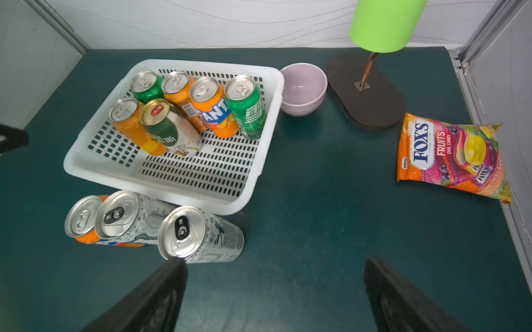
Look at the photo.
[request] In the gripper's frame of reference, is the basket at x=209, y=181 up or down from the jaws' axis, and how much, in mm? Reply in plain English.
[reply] The up/down move of the end effector in its own frame that lines it up with the basket at x=209, y=181 is 118 millimeters down.
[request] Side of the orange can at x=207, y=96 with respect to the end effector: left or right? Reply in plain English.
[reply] To bring the tool in line with the orange can at x=207, y=96, nudge it left.
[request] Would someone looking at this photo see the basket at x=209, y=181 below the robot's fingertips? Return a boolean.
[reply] False.
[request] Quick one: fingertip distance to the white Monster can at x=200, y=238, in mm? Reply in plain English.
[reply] The distance from the fingertips to the white Monster can at x=200, y=238 is 132 millimeters.
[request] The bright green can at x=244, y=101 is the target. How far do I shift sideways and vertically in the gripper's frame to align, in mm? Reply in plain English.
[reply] In the end effector's frame, pointing the fingers straight at the bright green can at x=244, y=101 calls for a shift of 47 millimeters left and 32 millimeters up.
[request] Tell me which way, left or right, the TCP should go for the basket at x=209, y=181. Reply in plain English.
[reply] To bring the tool in line with the basket at x=209, y=181, nudge it left.
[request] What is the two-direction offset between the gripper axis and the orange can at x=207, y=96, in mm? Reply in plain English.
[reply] Aligning the claw with the orange can at x=207, y=96 in the tool frame takes 114 millimeters left and 39 millimeters up.
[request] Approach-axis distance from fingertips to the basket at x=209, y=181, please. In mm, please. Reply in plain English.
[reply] The forward distance from the fingertips along the tool axis to the basket at x=209, y=181 is 267 millimeters.
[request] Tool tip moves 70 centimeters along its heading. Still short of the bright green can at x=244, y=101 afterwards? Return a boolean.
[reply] False
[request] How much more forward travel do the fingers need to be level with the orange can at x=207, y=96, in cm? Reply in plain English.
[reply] The axial distance from the jaws to the orange can at x=207, y=96 is 27.9 centimeters.
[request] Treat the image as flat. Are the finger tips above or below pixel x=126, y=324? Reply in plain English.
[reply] In the image, the finger tips are above pixel x=126, y=324.
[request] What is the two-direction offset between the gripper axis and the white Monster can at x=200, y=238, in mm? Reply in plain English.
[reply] The sideways and vertical offset from the gripper's axis to the white Monster can at x=200, y=238 is 77 millimeters left and 69 millimeters down.
